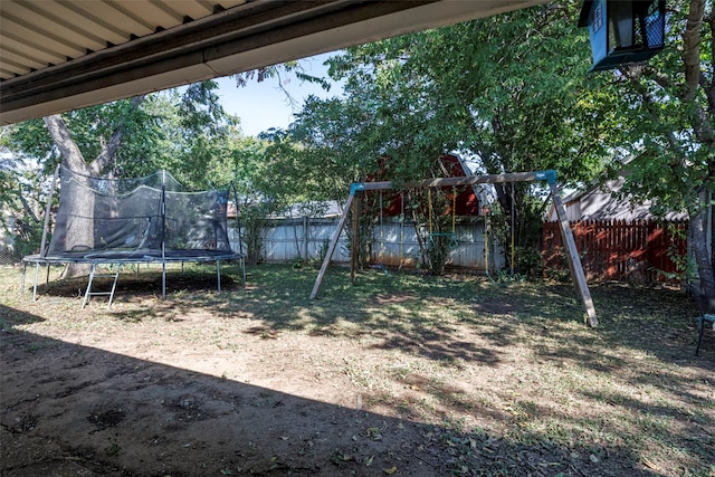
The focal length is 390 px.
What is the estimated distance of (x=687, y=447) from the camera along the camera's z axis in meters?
2.15

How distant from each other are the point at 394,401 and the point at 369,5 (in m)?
2.41

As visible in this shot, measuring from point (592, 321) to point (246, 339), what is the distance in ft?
13.6

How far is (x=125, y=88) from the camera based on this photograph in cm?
236

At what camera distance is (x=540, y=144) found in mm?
8133

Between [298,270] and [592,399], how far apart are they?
8463mm

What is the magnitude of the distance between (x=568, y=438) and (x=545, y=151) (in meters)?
7.31

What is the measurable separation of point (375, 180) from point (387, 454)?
8126mm

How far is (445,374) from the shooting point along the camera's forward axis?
10.6ft

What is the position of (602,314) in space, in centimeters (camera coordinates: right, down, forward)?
(345, 107, 542)

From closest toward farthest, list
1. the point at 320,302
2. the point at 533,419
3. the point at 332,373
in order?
the point at 533,419 < the point at 332,373 < the point at 320,302

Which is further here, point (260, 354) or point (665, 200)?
point (665, 200)

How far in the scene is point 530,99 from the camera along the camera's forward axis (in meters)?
5.25

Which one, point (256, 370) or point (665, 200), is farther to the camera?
point (665, 200)

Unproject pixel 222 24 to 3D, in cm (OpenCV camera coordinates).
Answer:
(-65, -103, 185)

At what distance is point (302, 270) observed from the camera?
10.5 m

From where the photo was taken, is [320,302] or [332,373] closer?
[332,373]

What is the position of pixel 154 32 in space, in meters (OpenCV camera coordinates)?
(-1.03, -1.05, 1.96)

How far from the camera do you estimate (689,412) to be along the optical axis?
101 inches

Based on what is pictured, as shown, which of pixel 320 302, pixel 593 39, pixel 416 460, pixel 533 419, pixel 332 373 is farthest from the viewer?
pixel 320 302

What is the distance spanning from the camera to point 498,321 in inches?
200

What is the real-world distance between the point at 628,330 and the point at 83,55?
19.1 feet

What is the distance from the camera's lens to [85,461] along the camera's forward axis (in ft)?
6.57
